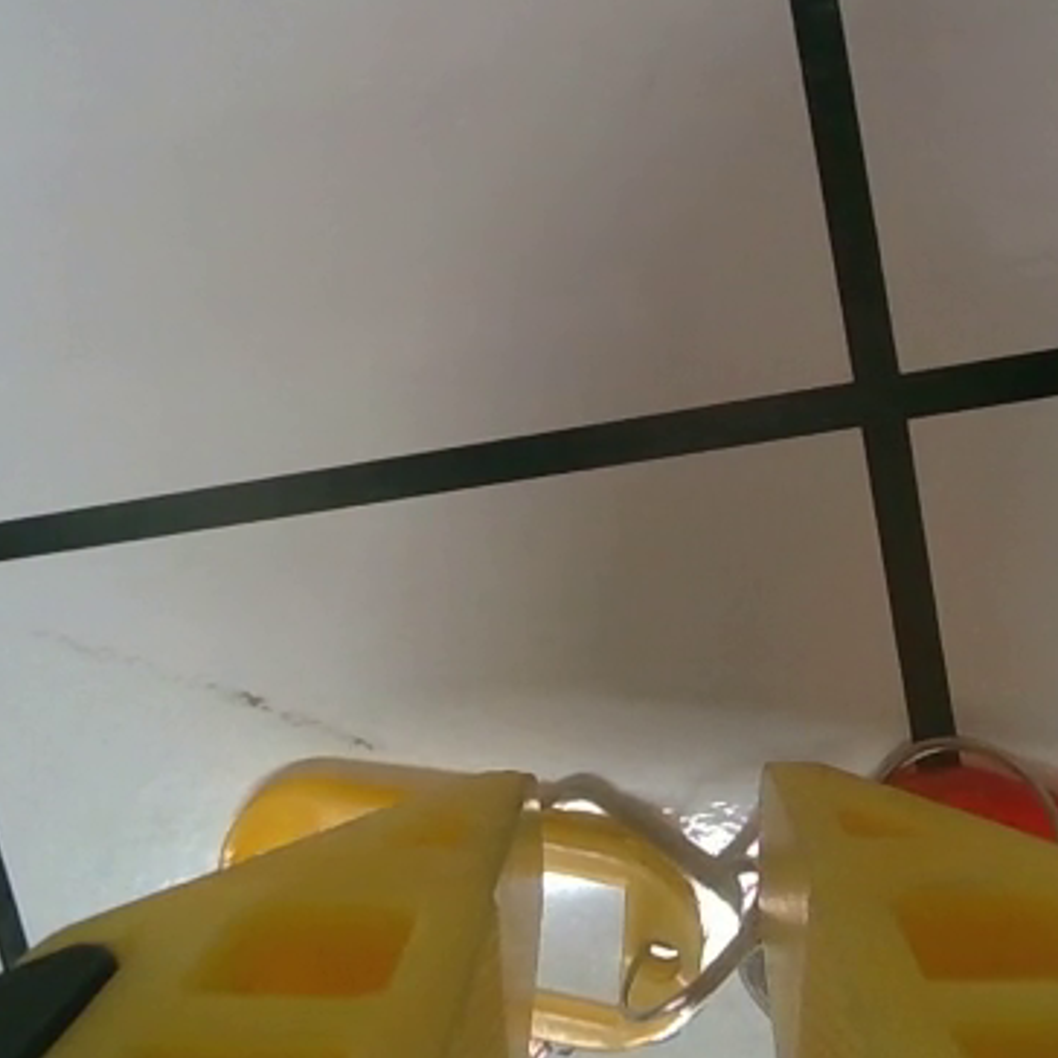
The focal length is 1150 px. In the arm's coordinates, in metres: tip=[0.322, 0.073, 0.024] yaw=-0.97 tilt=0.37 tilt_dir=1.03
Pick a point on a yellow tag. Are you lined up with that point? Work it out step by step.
Yellow tag: pixel (620, 928)
Spot straight below the gripper: (673, 748)
Offset right in the picture ≈ -0.006 m
Offset up in the picture ≈ -0.019 m
Picture right, in the arm's axes = (cos(yaw), sin(yaw)) = (cos(-0.97), sin(-0.97)) = (0.565, -0.825)
Picture up, in the arm's axes = (-sin(yaw), cos(yaw)) = (0.825, 0.565)
Move = offset right × picture right + offset up × picture up = -0.006 × (0.565, -0.825) + (-0.019) × (0.825, 0.565) = (-0.019, -0.006) m
New position = tip + move = (0.322, 0.073) + (-0.019, -0.006) = (0.303, 0.067) m
Length of the move = √((-0.019)² + (-0.006)²) = 0.01992 m
Lined up (within 0.02 m)? 0.01992 < 0.02, so yes
